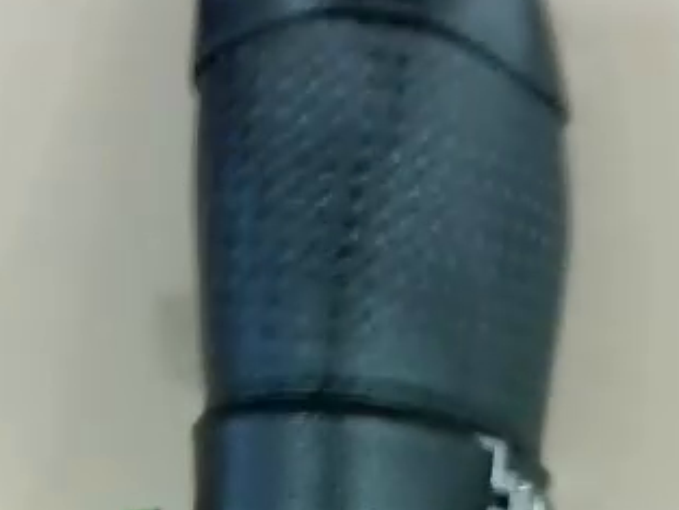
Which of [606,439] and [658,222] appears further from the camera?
[606,439]

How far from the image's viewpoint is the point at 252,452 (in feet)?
0.461

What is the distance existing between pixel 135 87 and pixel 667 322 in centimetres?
16.3

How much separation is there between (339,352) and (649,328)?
115 mm

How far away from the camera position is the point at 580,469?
23.4 cm

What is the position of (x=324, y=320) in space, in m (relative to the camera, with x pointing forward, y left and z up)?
(0.148, 0.003, -0.012)

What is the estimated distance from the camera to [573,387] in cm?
22.5

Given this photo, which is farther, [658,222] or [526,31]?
[658,222]

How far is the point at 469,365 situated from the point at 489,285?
0.055 ft

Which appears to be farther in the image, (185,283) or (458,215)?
(185,283)

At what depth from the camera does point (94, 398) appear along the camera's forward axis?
0.237 meters

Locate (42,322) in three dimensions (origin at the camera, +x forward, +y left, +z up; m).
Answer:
(0.229, 0.091, -0.020)

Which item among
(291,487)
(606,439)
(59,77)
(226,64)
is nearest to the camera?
(291,487)

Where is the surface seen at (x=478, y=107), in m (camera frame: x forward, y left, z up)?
(0.159, -0.029, 0.030)

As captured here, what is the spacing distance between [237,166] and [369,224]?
29 mm

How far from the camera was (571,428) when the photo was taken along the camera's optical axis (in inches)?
9.04

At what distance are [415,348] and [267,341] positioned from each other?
2.8 centimetres

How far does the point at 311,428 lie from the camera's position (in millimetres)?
142

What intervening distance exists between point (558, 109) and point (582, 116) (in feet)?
0.097

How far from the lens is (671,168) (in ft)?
0.663

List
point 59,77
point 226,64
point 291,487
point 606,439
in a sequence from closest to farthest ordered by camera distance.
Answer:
point 291,487, point 226,64, point 59,77, point 606,439

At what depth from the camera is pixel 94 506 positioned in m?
0.252

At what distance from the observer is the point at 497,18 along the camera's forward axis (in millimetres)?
161
